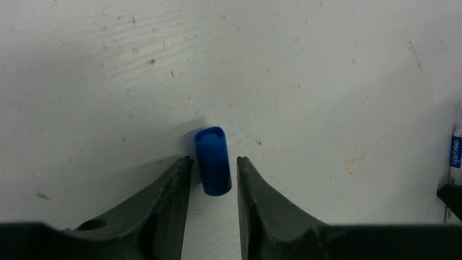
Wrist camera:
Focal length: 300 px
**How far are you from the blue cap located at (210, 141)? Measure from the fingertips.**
Around 1.5 cm to the blue cap located at (210, 141).

